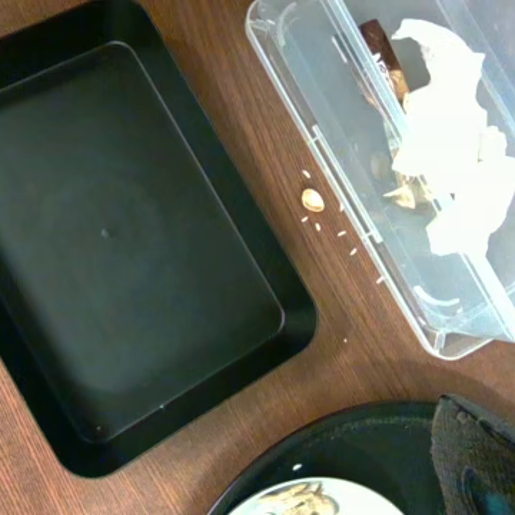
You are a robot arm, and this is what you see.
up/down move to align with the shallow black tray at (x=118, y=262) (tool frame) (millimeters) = 76 down
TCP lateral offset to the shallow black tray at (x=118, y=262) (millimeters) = 65 to the left
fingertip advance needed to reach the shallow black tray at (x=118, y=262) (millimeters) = 224
